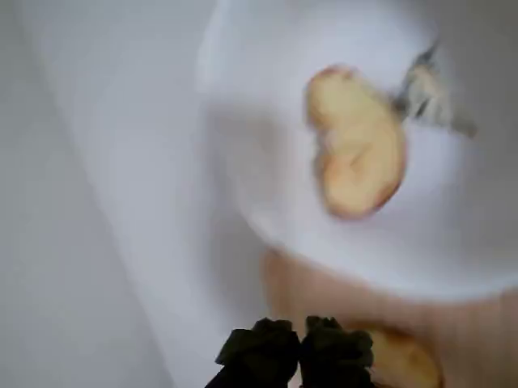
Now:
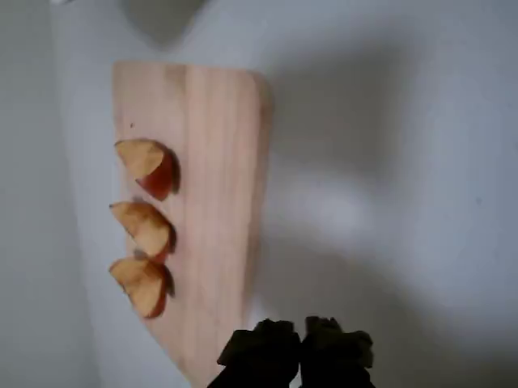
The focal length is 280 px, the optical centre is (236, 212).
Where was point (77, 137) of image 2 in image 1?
[165, 274]
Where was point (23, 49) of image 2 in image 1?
[75, 208]
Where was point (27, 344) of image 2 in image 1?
out of view
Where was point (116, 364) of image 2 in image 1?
out of view
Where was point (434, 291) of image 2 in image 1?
out of view
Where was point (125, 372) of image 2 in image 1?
out of view
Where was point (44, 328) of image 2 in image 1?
out of view
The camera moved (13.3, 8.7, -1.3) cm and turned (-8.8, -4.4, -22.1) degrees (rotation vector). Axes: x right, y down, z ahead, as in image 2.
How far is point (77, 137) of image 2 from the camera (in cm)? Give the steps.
Match in image 1: (165, 274)
Lens distortion: small
Without the rotation = (165, 274) rotated by (8.8, 4.4, 22.1) degrees = (179, 204)
Parallax in x = 179 - 77 = 102 px
Pixels from centre = 179 - 236 = -57 px
Depth = (focal length · move right - pixels from centre · move ahead) / parallax = (280 · 13.3 - (-57) · (-1.3)) / 102 = (3724 - 74.1) / 102 = 3649.9 / 102 = 35.8 cm
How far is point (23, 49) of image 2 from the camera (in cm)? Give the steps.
Match in image 1: (75, 208)
Lens distortion: small
Without the rotation = (75, 208) rotated by (8.8, 4.4, 22.1) degrees = (119, 110)
Parallax in x = 119 - 23 = 96 px
Pixels from centre = 119 - 236 = -117 px
Depth = (focal length · move right - pixels from centre · move ahead) / parallax = (280 · 13.3 - (-117) · (-1.3)) / 96 = (3724 - 152.1) / 96 = 3571.9 / 96 = 37.2 cm
